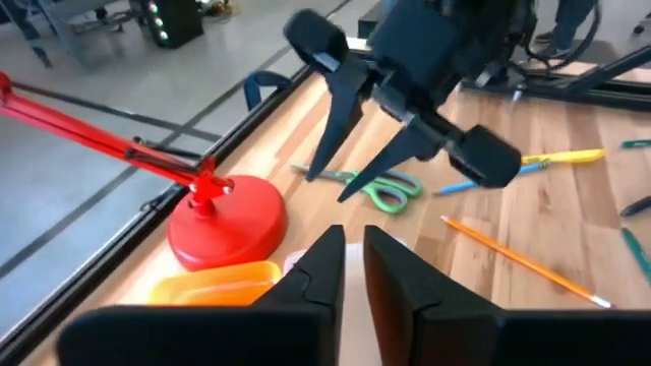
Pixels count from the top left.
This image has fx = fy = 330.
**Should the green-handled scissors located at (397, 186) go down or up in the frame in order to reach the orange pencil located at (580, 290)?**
down

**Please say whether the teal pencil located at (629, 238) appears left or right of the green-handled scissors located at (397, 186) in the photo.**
right

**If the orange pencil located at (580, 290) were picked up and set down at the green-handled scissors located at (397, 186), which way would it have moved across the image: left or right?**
left

